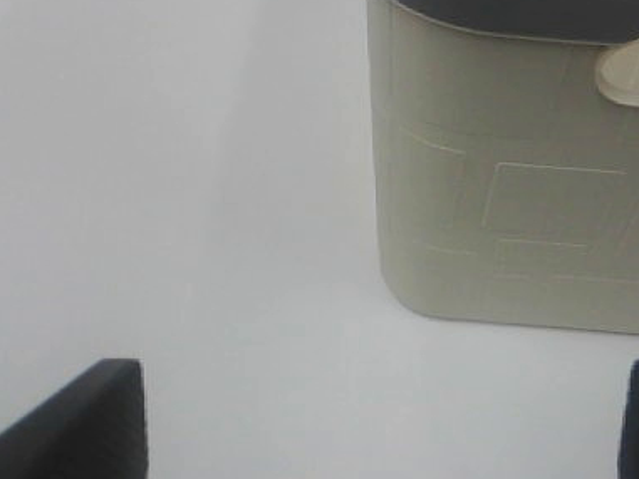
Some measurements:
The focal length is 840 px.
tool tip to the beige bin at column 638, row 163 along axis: 177 mm
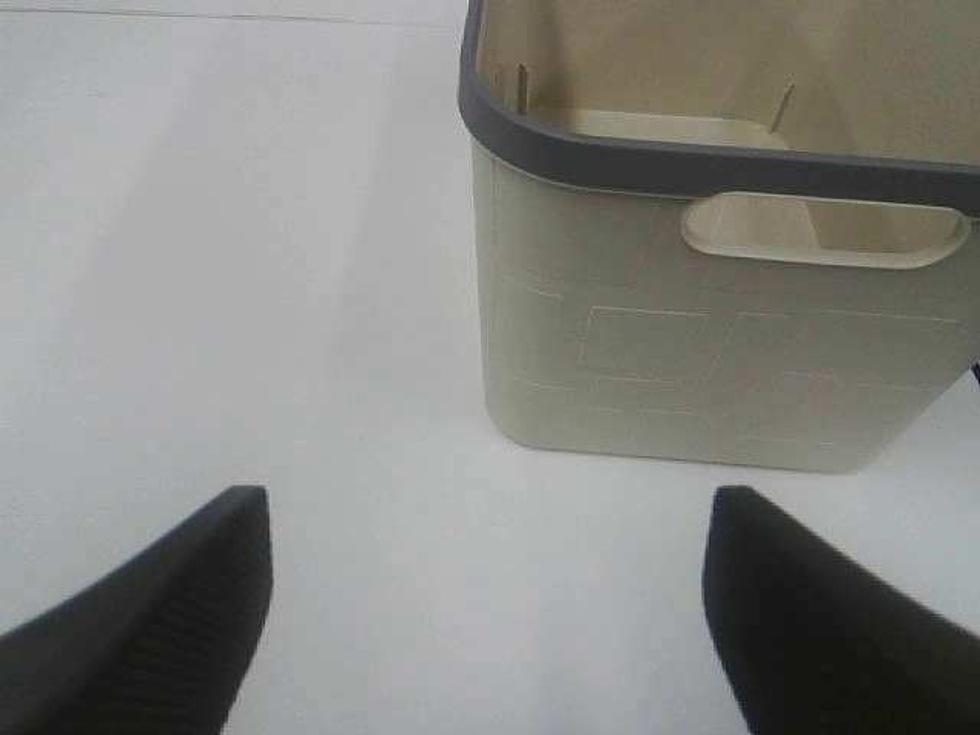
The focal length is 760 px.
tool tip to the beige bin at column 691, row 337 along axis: 189 mm
